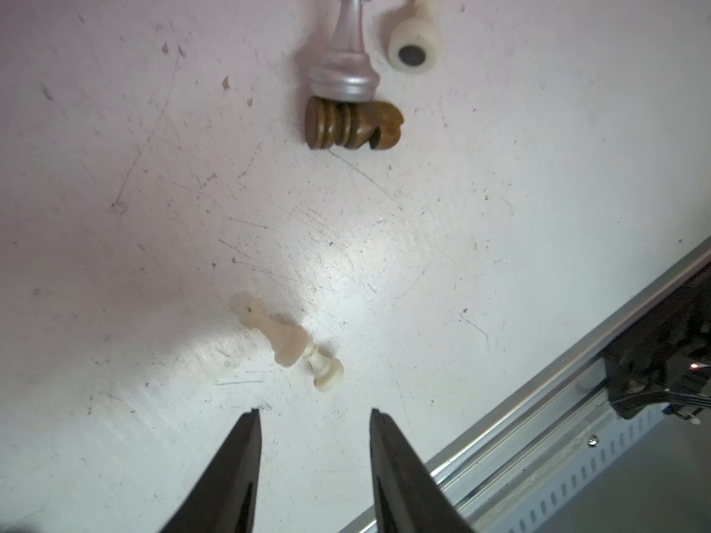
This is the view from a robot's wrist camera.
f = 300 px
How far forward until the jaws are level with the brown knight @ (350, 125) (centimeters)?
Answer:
5.4 centimeters
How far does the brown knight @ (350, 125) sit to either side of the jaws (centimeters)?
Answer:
Right by 1.4 centimeters
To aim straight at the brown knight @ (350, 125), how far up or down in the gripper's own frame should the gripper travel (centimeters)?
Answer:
Up by 8.1 centimeters
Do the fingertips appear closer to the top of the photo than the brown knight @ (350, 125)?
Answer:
No
